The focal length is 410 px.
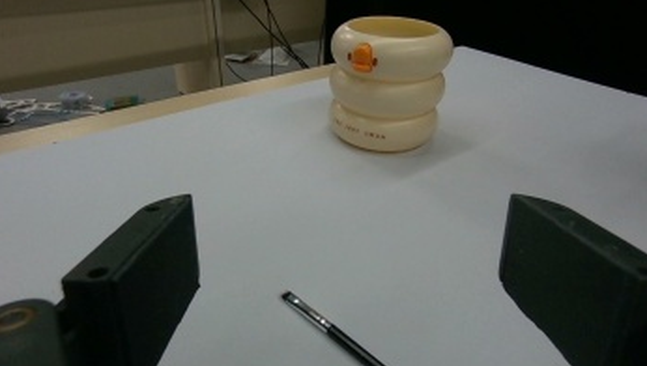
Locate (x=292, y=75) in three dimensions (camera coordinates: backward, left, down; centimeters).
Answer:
(-59.5, 4.5, -15.7)

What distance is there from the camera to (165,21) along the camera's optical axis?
1536 millimetres

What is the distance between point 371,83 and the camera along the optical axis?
330mm

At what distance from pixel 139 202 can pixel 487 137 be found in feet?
1.05

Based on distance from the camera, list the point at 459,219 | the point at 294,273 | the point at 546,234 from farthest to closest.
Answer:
the point at 459,219
the point at 294,273
the point at 546,234

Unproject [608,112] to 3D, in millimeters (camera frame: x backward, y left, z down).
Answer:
(-458, -320, -79)

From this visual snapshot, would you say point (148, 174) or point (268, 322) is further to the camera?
point (148, 174)

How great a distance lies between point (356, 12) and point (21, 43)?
1.10 m

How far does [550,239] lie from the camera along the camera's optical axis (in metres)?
0.07

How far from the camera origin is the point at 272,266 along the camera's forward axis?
24.5 centimetres

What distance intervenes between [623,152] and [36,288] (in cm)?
48.1

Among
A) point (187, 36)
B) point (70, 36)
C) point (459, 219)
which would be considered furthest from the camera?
point (187, 36)

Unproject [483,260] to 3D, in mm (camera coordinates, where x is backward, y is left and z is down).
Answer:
(-257, -101, 49)

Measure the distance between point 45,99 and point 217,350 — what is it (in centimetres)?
232.8

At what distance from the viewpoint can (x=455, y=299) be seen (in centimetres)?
22.9

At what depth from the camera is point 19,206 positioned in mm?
285

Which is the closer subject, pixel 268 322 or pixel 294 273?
pixel 268 322

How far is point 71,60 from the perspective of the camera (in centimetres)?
141.6

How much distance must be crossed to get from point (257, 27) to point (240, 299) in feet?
5.18

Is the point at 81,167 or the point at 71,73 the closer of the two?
the point at 81,167

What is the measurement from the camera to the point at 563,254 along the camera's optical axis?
0.232 ft

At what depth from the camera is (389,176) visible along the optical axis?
33.5 centimetres

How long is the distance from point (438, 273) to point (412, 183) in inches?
3.85
